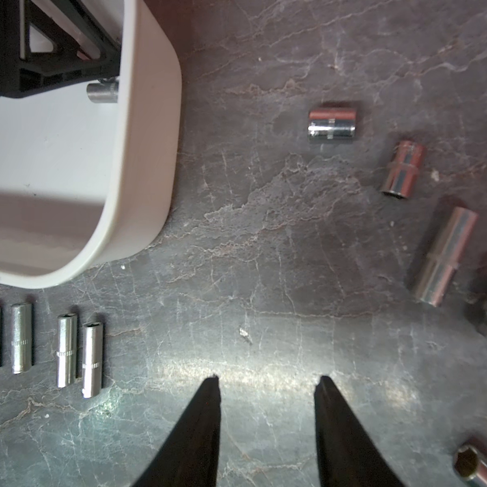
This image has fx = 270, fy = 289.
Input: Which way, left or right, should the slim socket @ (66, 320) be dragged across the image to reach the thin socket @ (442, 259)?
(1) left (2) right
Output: 2
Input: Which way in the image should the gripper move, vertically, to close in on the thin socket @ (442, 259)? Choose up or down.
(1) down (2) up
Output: 2
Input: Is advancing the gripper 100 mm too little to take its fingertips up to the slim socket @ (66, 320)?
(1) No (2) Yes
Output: 1
